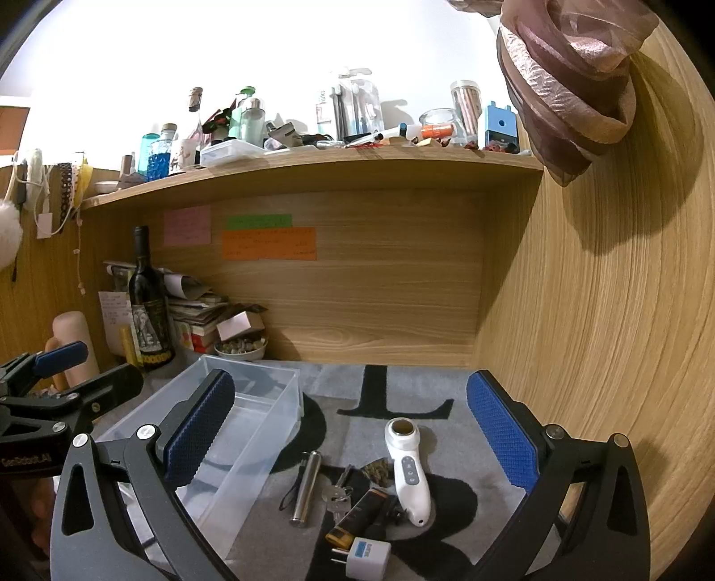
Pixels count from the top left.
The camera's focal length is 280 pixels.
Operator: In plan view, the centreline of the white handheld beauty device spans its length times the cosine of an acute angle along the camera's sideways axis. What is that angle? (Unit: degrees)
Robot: 84 degrees
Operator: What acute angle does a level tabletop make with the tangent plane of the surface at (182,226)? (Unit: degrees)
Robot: 90 degrees
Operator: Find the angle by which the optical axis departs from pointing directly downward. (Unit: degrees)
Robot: 77 degrees
